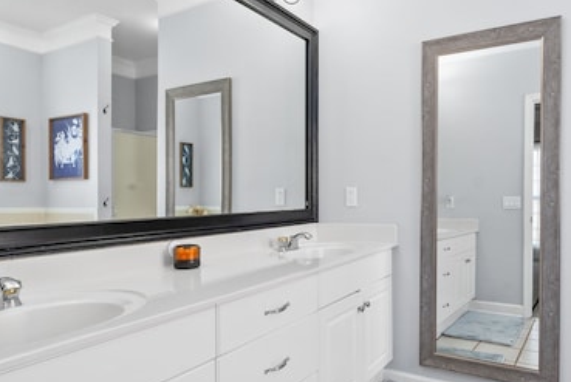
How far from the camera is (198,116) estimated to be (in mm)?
1975

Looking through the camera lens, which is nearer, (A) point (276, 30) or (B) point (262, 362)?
(B) point (262, 362)

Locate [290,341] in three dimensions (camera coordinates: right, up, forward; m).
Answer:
(0.03, -0.55, 1.54)

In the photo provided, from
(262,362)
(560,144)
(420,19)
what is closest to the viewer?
(262,362)

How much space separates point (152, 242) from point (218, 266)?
270mm

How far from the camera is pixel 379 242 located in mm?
2366

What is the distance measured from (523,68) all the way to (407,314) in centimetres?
145

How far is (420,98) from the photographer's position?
7.39ft

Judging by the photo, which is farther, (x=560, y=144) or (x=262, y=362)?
(x=560, y=144)

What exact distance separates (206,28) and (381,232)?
136 cm

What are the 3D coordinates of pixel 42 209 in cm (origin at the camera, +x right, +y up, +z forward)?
(-74, -6, 147)

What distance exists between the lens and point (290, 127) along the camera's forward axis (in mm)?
2478

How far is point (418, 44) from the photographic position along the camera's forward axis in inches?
89.1

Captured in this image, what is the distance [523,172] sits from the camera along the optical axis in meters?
1.99

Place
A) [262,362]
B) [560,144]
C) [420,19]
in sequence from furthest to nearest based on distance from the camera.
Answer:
1. [420,19]
2. [560,144]
3. [262,362]

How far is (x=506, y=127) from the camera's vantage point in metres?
2.04

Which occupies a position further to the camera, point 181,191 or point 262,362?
point 181,191

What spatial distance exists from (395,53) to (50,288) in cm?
194

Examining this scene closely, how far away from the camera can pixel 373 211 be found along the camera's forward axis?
2418 millimetres

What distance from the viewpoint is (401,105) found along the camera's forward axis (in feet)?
7.60

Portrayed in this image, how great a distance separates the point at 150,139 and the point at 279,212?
825mm

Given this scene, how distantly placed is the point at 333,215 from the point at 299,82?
0.82 meters

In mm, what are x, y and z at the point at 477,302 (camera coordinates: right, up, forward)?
(1056, -612, 2169)
